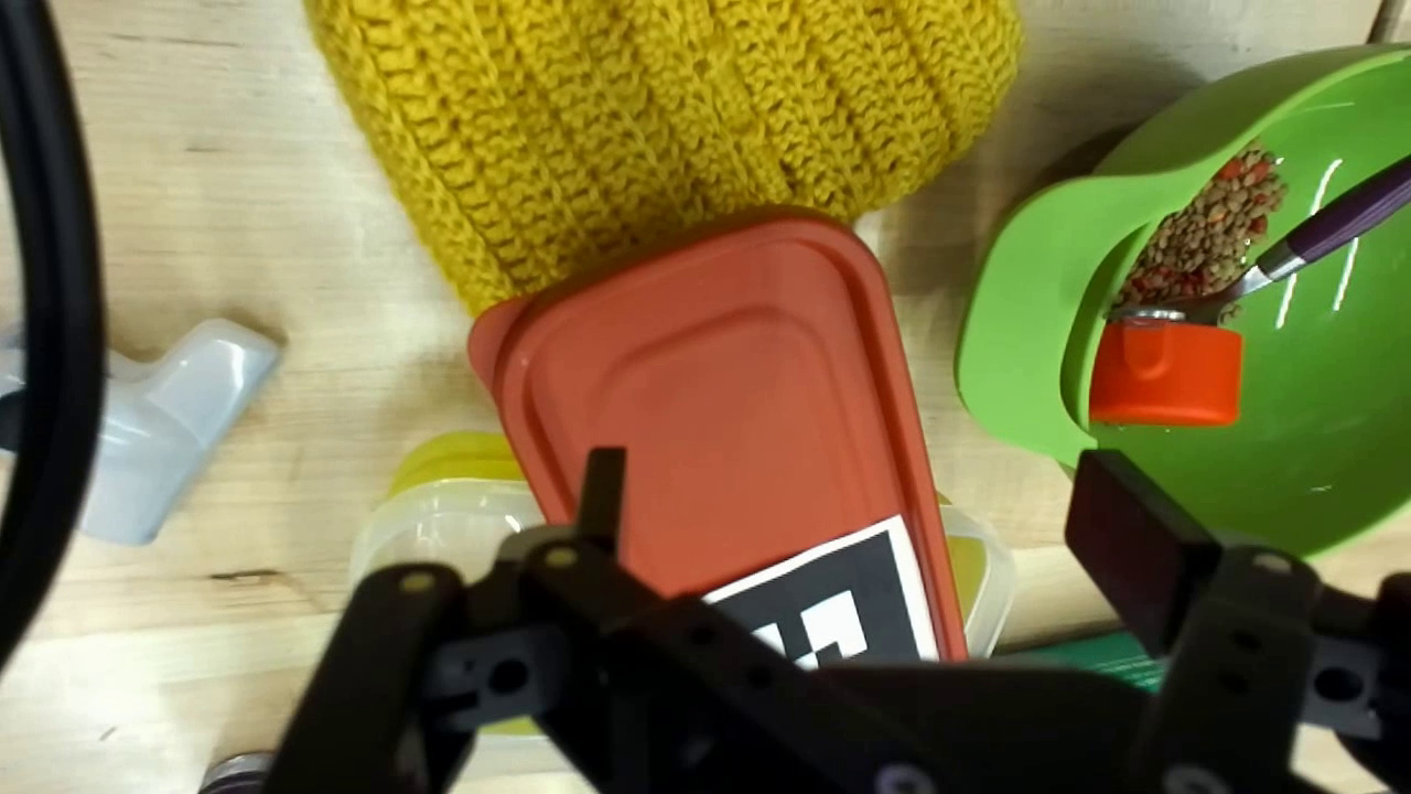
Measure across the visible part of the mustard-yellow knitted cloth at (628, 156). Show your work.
Physical size ≈ 19.2 cm
Endpoints: (378, 156), (956, 156)
Size in pixels = 956 - 378 = 578 px
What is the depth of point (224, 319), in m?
0.262
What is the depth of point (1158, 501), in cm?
13.5
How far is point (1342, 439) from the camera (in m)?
0.333
